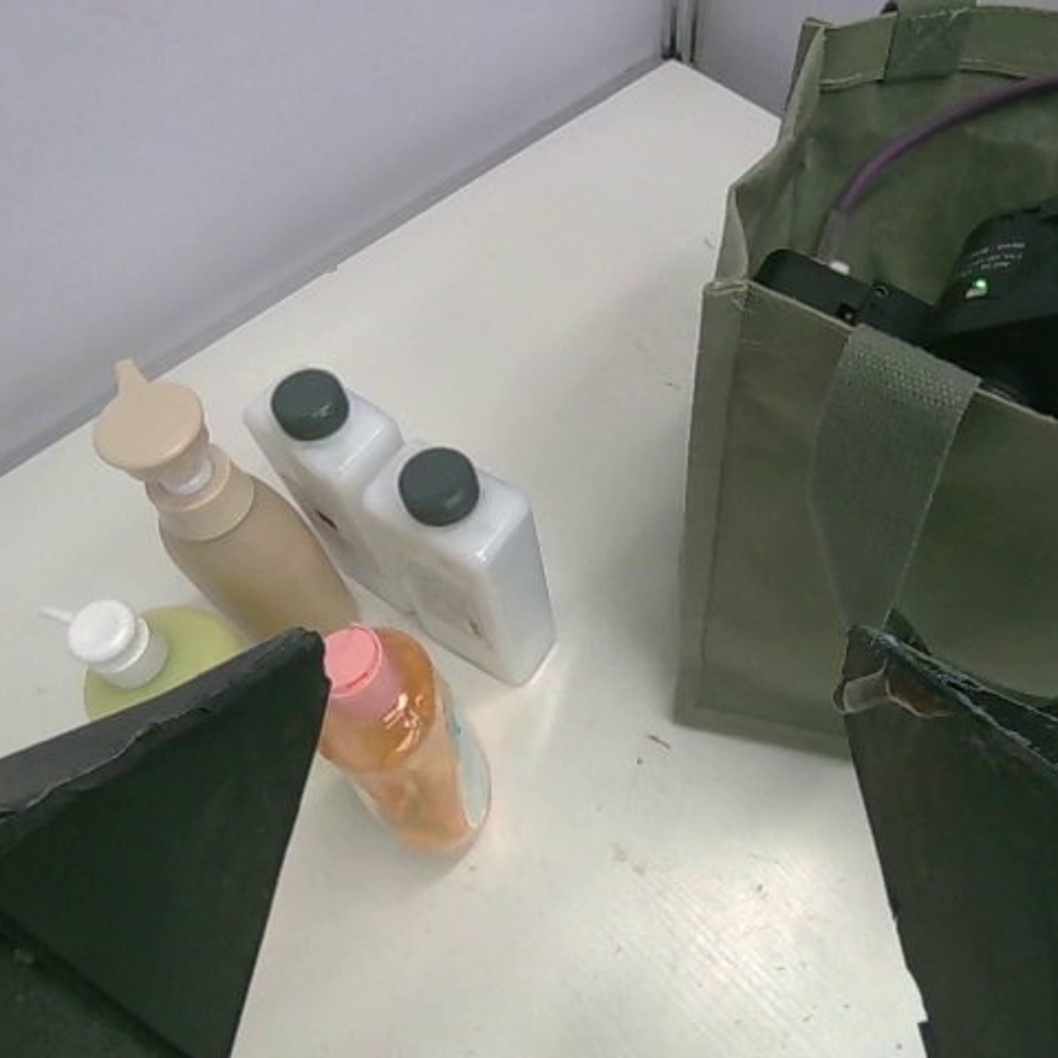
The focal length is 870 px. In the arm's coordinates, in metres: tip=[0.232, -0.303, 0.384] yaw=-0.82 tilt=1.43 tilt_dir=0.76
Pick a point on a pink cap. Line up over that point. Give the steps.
Pink cap: pixel (358, 668)
Where the gripper would land: (604, 927)
Gap right in the image ≈ -0.089 m
Gap up in the image ≈ 0.061 m
Image right, in the arm's axes = (cos(yaw), sin(yaw)) = (cos(-0.82), sin(-0.82)) = (0.682, -0.731)
Image up, in the arm's axes = (-sin(yaw), cos(yaw)) = (0.731, 0.682)
Move = gap right × image right + gap up × image up = -0.089 × (0.682, -0.731) + 0.061 × (0.731, 0.682) = (-0.016, 0.107) m
Goal = tip + move = (0.232, -0.303) + (-0.016, 0.107) = (0.216, -0.196) m
Distance to move = √((-0.016)² + 0.107²) = 0.108 m
Lined up to begin with (within 0.02 m)? 0.108 ≥ 0.02, so no
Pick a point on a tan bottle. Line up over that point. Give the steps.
Tan bottle: pixel (221, 530)
Where the gripper would land: (604, 927)
Gap right in the image ≈ -0.187 m
Gap up in the image ≈ 0.160 m
Image right, in the arm's axes = (cos(yaw), sin(yaw)) = (cos(-0.82), sin(-0.82)) = (0.682, -0.731)
Image up, in the arm's axes = (-sin(yaw), cos(yaw)) = (0.731, 0.682)
Move = gap right × image right + gap up × image up = -0.187 × (0.682, -0.731) + 0.160 × (0.731, 0.682) = (-0.011, 0.246) m
Goal = tip + move = (0.232, -0.303) + (-0.011, 0.246) = (0.221, -0.057) m
Distance to move = √((-0.011)² + 0.246²) = 0.246 m
Lined up to begin with (within 0.02 m)? 0.246 ≥ 0.02, so no
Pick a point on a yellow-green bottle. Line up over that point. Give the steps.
Yellow-green bottle: pixel (162, 657)
Where the gripper would land: (604, 927)
Gap right in the image ≈ -0.204 m
Gap up in the image ≈ 0.096 m
Image right, in the arm's axes = (cos(yaw), sin(yaw)) = (cos(-0.82), sin(-0.82)) = (0.682, -0.731)
Image up, in the arm's axes = (-sin(yaw), cos(yaw)) = (0.731, 0.682)
Move = gap right × image right + gap up × image up = -0.204 × (0.682, -0.731) + 0.096 × (0.731, 0.682) = (-0.069, 0.215) m
Goal = tip + move = (0.232, -0.303) + (-0.069, 0.215) = (0.163, -0.088) m
Distance to move = √((-0.069)² + 0.215²) = 0.226 m
Lined up to begin with (within 0.02 m)? 0.226 ≥ 0.02, so no
